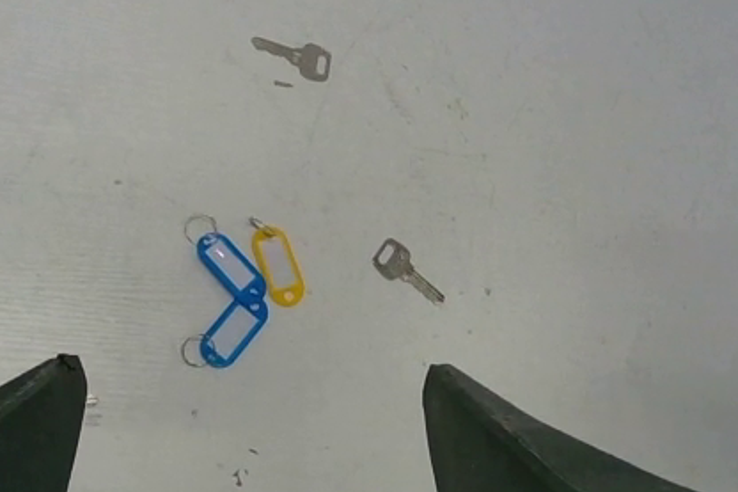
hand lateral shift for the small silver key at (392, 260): right by 7.6 centimeters
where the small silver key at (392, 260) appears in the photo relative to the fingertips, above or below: above
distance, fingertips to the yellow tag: 26.1 centimeters
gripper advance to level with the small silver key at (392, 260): 21.0 centimeters
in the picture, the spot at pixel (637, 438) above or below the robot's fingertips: below
